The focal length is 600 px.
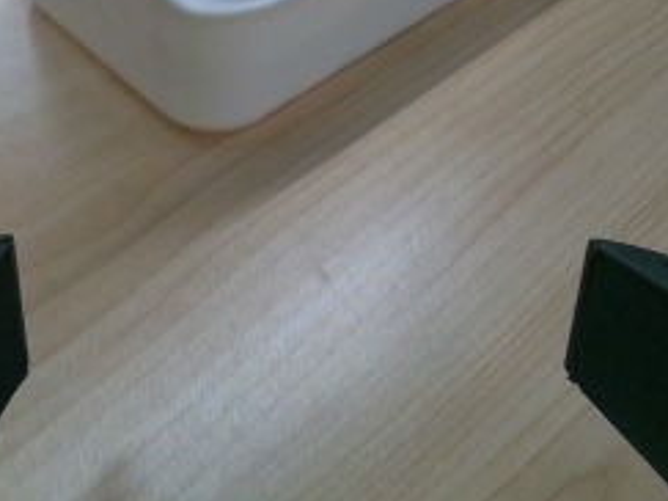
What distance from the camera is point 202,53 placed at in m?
0.145

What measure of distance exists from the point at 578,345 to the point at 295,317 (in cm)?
7.4

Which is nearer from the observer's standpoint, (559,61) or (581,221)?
(581,221)

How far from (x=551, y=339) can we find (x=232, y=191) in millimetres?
94

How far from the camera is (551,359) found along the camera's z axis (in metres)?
0.157

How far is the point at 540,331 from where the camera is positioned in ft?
0.531

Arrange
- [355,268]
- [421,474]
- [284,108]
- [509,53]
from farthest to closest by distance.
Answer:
[509,53], [284,108], [355,268], [421,474]

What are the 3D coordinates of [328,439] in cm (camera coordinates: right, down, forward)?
(-0.2, 4.3, 13.9)

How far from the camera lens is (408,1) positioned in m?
0.197

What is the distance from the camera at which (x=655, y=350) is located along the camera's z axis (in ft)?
0.277

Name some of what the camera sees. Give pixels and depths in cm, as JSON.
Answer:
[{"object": "white tray", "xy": [116, 17], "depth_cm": 15.8}]

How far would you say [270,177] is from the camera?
7.07 inches

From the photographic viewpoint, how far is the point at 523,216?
18.3cm

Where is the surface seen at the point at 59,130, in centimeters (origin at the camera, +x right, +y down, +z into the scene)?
(-8.9, -3.9, 18.0)

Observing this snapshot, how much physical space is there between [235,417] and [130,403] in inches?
0.98

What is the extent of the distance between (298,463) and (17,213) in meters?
0.104

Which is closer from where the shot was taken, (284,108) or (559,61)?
(284,108)

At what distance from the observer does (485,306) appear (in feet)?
0.538
